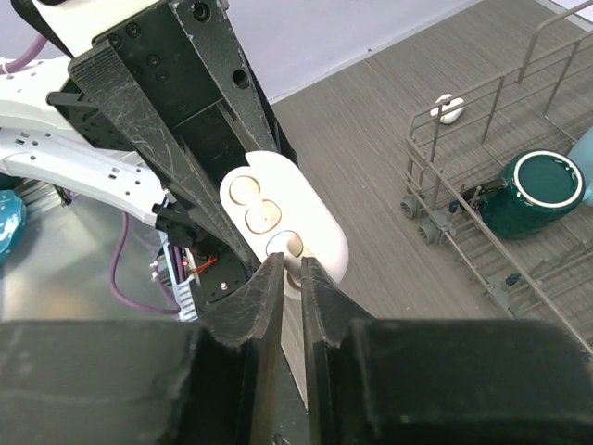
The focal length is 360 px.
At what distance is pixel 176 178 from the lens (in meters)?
0.165

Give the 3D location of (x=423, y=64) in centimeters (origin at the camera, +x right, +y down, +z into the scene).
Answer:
(23.6, -29.4, 67.4)

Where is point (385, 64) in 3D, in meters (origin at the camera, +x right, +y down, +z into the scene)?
(0.170, -0.304, 0.697)

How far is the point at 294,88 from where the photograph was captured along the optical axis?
2.418 ft

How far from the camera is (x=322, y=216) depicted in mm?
144

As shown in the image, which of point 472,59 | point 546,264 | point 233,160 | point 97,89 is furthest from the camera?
point 472,59

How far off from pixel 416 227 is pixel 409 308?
0.390 ft

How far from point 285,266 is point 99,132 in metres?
0.238

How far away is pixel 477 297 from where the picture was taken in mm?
462

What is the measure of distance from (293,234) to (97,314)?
1.826 ft

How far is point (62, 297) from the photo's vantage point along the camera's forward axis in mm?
612

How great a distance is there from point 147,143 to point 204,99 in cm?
4.3

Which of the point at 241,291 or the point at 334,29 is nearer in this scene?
the point at 241,291

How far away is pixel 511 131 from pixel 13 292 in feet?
2.912

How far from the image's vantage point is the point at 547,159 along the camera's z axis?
39.8 cm

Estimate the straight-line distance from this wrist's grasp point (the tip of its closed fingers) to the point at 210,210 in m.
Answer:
0.046

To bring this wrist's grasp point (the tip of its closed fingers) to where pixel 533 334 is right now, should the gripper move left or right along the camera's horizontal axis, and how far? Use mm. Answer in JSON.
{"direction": "right", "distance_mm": 25}

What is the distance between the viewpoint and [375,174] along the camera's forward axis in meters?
0.584

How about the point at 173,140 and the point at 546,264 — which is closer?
the point at 173,140

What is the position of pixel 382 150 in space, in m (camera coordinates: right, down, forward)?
(0.140, -0.119, 0.604)

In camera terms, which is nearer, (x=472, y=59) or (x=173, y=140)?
(x=173, y=140)

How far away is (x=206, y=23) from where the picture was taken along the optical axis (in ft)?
0.525

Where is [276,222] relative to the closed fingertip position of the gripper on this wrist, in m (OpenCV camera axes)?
(-0.006, -0.018, 0.001)

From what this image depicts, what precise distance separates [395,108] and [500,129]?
173mm

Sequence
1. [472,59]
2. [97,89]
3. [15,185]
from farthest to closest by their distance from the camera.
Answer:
[15,185], [472,59], [97,89]

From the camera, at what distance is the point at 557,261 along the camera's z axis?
1.503 feet

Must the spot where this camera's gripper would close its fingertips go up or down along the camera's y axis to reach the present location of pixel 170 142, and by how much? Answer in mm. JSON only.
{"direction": "up", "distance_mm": 54}
